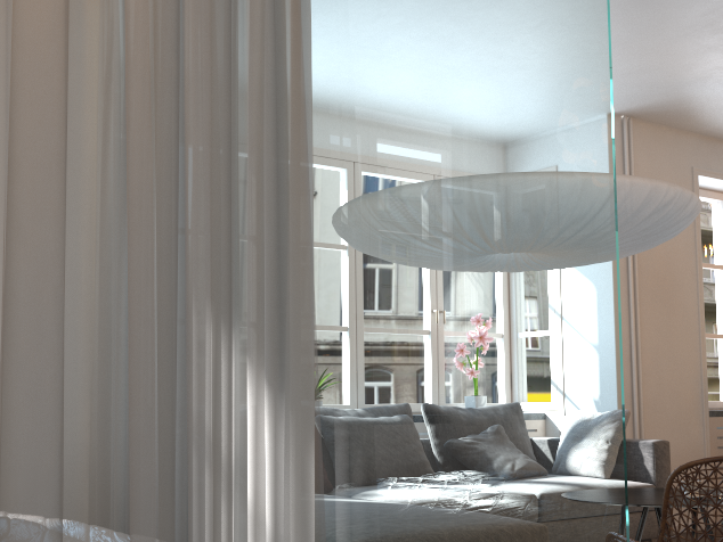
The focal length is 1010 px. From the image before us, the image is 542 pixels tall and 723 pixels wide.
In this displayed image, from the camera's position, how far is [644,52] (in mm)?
5657

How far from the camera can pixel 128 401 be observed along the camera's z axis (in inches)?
61.4

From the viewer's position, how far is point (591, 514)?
2.24 metres

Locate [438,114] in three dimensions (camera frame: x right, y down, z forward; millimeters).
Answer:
(209, -425, 2772)

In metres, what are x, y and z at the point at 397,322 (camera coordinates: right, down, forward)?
(0.10, 0.15, 2.85)

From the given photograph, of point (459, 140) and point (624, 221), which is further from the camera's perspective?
point (624, 221)

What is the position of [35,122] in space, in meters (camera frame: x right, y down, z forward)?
(-0.47, -0.21, 1.46)

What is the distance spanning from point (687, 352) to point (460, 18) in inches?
192

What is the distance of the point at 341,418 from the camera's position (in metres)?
3.04

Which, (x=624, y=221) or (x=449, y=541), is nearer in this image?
(x=449, y=541)

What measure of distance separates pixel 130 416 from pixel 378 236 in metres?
1.54

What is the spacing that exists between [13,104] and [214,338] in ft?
1.51

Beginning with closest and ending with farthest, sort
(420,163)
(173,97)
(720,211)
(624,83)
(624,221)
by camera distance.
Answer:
1. (173,97)
2. (420,163)
3. (624,221)
4. (624,83)
5. (720,211)

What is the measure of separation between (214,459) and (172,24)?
2.27 feet

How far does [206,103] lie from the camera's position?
1640mm

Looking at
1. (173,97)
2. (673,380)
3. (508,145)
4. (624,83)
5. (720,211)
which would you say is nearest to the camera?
(173,97)

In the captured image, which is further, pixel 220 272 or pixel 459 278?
pixel 459 278

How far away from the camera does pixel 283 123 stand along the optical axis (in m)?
1.79

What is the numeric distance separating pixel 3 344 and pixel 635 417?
5698 millimetres

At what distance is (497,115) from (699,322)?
5.03 m

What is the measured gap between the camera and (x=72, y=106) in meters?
1.57

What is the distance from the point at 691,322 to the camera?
7080 mm

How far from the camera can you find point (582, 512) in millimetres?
2263
